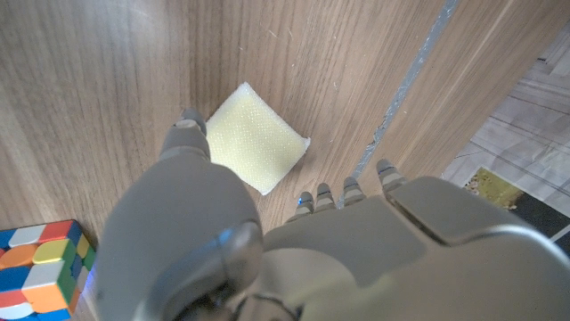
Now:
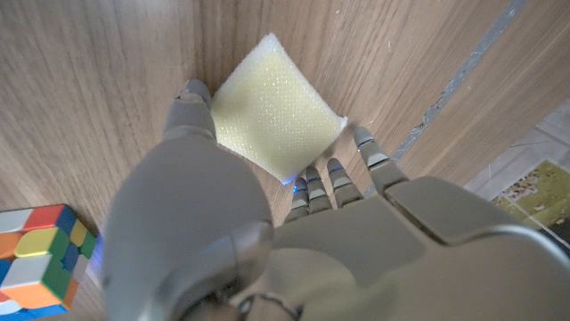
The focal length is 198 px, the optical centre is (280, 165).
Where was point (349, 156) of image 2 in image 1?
[318, 169]
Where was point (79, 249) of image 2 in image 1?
[83, 260]
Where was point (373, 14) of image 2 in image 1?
[319, 65]
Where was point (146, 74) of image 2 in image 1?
[153, 112]
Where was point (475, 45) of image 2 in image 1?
[400, 82]
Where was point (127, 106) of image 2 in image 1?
[137, 135]
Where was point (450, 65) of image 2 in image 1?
[385, 96]
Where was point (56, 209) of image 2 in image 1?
[66, 223]
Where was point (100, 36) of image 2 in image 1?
[122, 87]
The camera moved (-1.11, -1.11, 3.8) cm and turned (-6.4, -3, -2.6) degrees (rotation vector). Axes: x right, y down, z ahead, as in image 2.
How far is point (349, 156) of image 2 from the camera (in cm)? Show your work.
Same point in image 1: (318, 169)
Lens distortion: small
With the camera's turn undone = (318, 169) rotated by (6.4, 3, 2.6) degrees = (329, 149)
Parallax in x = 329 - 349 = -20 px
Pixels from centre = 329 - 280 = 49 px
Depth = (focal length × move right - pixels from centre × move ahead) / parallax = (198 × (-1.11) - 49 × 3.8) / (-20) = (-219.78 - 186.2) / (-20) = -405.98 / (-20) = 20.3 cm
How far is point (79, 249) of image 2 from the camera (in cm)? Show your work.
Same point in image 1: (83, 260)
Lens distortion: small, but non-square pixels can throw off triangulation
Depth ≈ 15.7 cm
